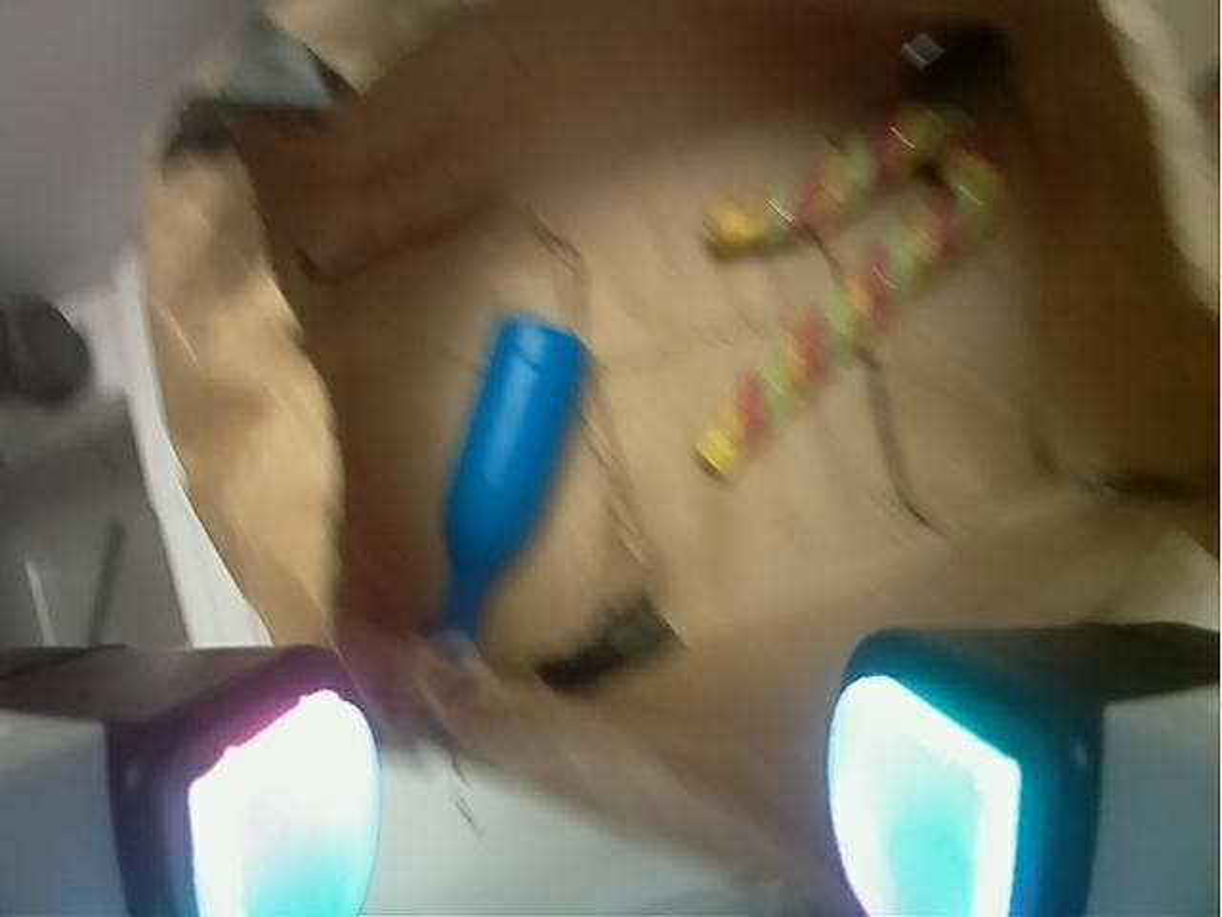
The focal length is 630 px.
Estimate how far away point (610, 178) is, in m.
0.25
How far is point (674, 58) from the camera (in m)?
0.23
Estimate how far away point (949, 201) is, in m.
0.23
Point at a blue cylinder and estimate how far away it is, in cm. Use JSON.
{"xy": [524, 415], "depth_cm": 22.3}
